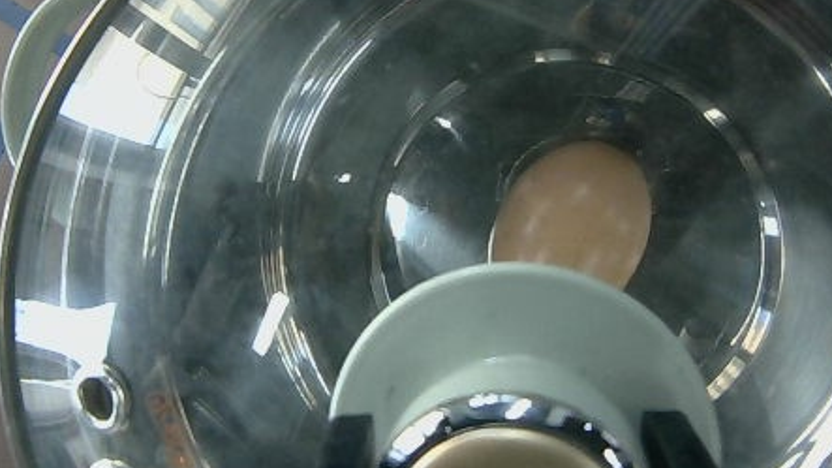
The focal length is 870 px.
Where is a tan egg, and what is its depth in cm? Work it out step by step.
Location: (575, 211)
Endpoints: (508, 193), (650, 222)
Span in the image = √((650 − 508)² + (222 − 193)²) = 145 px
Physical span ≈ 4.4 cm
Distance = focal length × physical span ÷ span in the image = 870 × 4.4 ÷ 145 = 26.4 cm
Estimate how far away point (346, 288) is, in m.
0.278
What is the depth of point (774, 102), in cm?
25.0
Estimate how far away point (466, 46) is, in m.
0.259
